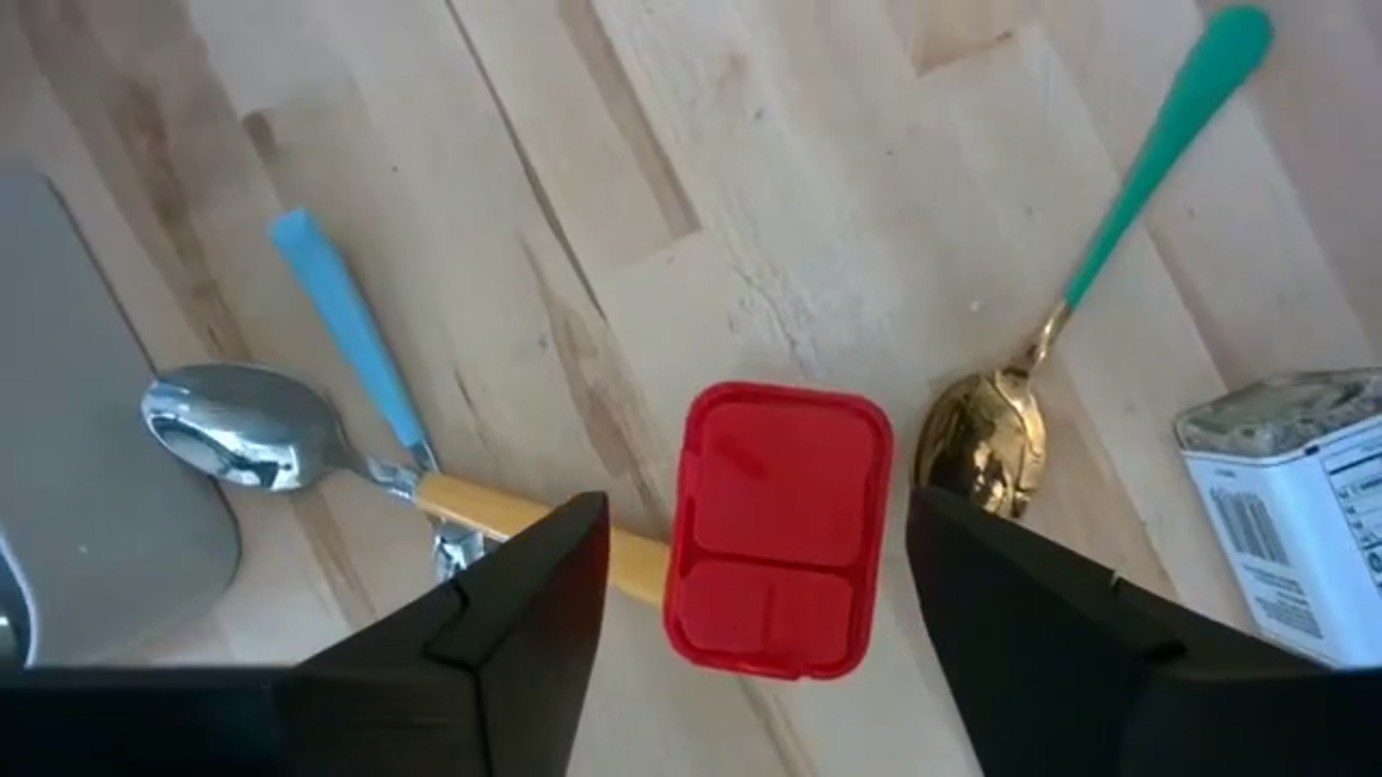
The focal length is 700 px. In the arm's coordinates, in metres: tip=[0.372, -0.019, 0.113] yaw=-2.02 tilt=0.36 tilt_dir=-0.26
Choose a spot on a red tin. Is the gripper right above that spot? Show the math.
Red tin: pixel (780, 525)
Spot straight below the gripper: (758, 481)
Offset right in the image ≈ 0.005 m
Offset up in the image ≈ -0.010 m
Image right, in the arm's axes = (cos(yaw), sin(yaw)) = (cos(-2.02), sin(-2.02)) = (-0.434, -0.901)
Image up, in the arm's axes = (-sin(yaw), cos(yaw)) = (0.901, -0.434)
Move = offset right × image right + offset up × image up = 0.005 × (-0.434, -0.901) + (-0.010) × (0.901, -0.434) = (-0.011, 0.000) m
New position = tip + move = (0.372, -0.019) + (-0.011, 0.000) = (0.361, -0.019) m
Distance to move = √((-0.011)² + 0.000²) = 0.011 m
Lined up (within 0.02 m)? 0.011 < 0.02, so yes
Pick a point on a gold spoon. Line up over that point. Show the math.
Gold spoon: pixel (983, 441)
Spot straight below the gripper: (758, 481)
Offset right in the image ≈ 0.069 m
Offset up in the image ≈ 0.005 m
Image right, in the arm's axes = (cos(yaw), sin(yaw)) = (cos(-2.02), sin(-2.02)) = (-0.434, -0.901)
Image up, in the arm's axes = (-sin(yaw), cos(yaw)) = (0.901, -0.434)
Move = offset right × image right + offset up × image up = 0.069 × (-0.434, -0.901) + 0.005 × (0.901, -0.434) = (-0.025, -0.064) m
New position = tip + move = (0.372, -0.019) + (-0.025, -0.064) = (0.347, -0.083) m
Distance to move = √((-0.025)² + (-0.064)²) = 0.069 m
Lined up before the move (within 0.02 m)? 0.069 ≥ 0.02, so no
